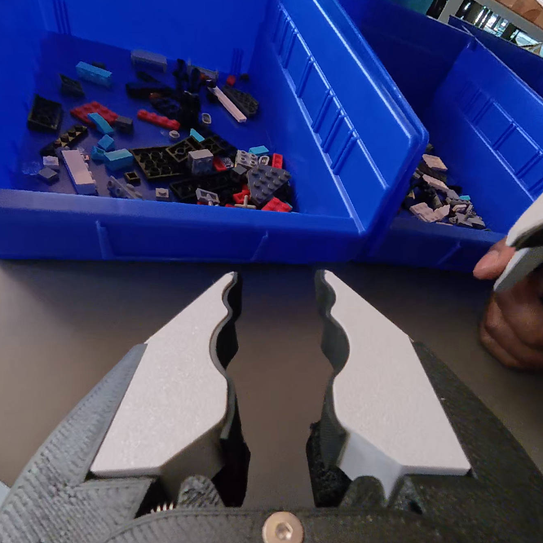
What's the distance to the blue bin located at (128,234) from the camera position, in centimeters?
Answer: 15.7 centimeters
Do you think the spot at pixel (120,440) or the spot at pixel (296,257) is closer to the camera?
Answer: the spot at pixel (120,440)
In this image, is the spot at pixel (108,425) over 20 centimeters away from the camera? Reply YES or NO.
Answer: NO
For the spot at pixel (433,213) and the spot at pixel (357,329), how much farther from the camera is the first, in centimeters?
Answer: 23.2 centimeters
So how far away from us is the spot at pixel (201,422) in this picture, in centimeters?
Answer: 6.8 centimeters
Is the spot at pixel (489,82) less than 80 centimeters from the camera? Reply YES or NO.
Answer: YES
